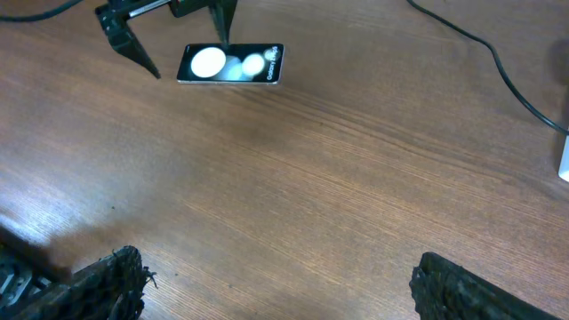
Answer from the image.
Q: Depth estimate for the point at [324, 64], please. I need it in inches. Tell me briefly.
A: About 16.6 inches.
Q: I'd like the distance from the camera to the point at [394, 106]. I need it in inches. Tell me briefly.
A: The camera is 15.0 inches from the point at [394, 106].
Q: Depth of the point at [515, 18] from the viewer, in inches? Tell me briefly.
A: I'd say 15.6 inches.
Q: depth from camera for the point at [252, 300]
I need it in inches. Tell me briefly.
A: The camera is 13.0 inches from the point at [252, 300].
